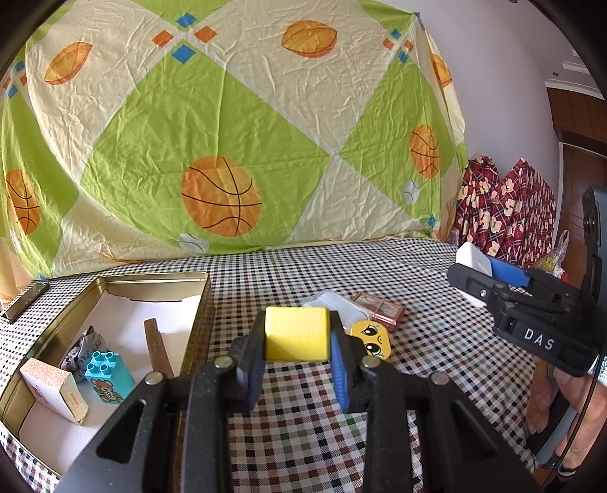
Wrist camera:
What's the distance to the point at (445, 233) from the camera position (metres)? 0.670 m.
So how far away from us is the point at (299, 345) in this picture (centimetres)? Around 9.8 cm.
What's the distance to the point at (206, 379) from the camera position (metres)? The depth is 0.067 m.
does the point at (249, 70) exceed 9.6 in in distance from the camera Yes.
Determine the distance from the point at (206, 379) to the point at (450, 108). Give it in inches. Estimated: 34.2 in.
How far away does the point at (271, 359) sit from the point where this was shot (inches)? Close to 3.8 in.
